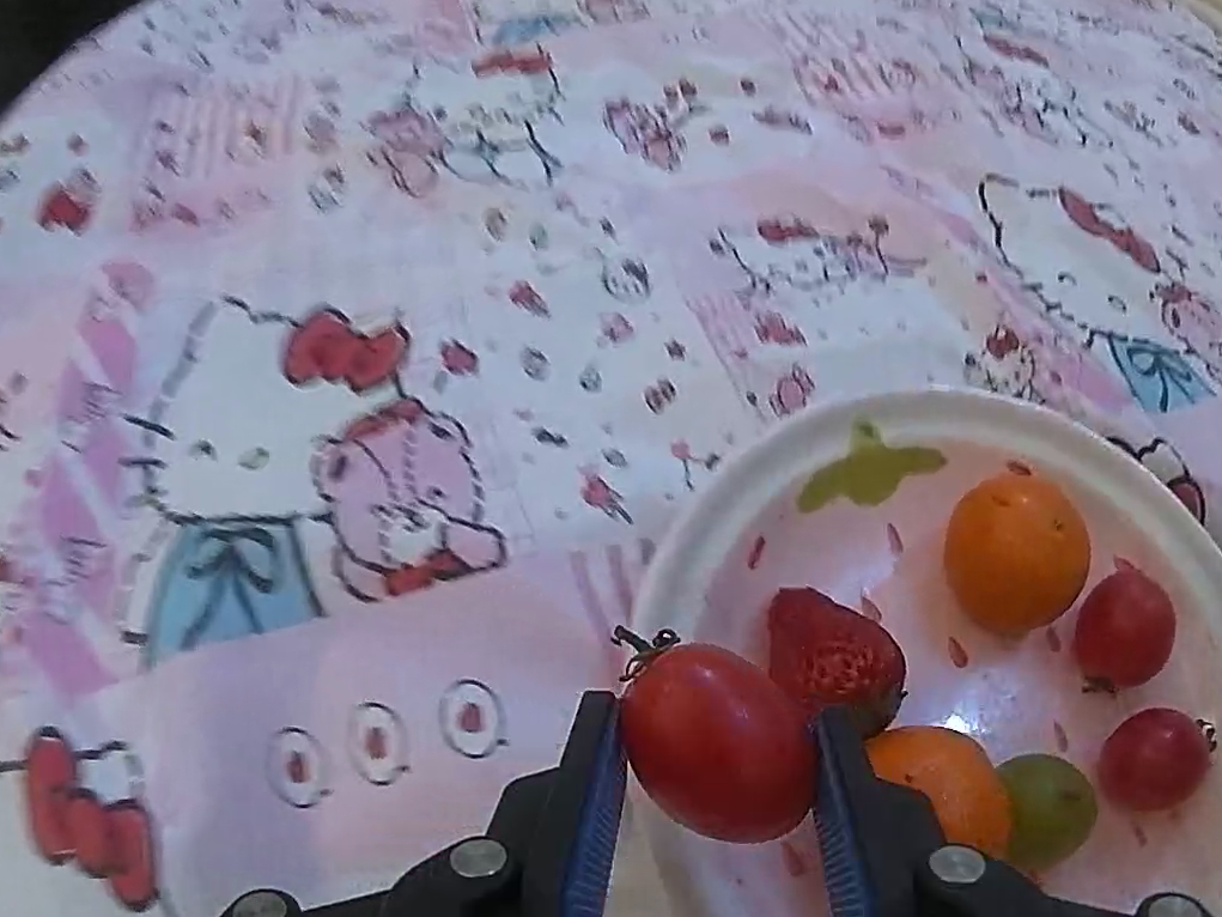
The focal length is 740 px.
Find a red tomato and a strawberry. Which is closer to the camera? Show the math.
Red tomato: at (717, 757), depth ~ 10.5 cm
Strawberry: at (833, 655), depth ~ 16.7 cm
Depths: 10.5 < 16.7
Closer to the camera: red tomato
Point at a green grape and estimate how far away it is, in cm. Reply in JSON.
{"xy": [1049, 807], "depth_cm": 15.4}
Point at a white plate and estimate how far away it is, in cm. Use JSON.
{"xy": [711, 894], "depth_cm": 13.9}
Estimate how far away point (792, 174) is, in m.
0.287
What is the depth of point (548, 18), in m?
0.343
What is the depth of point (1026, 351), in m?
0.230
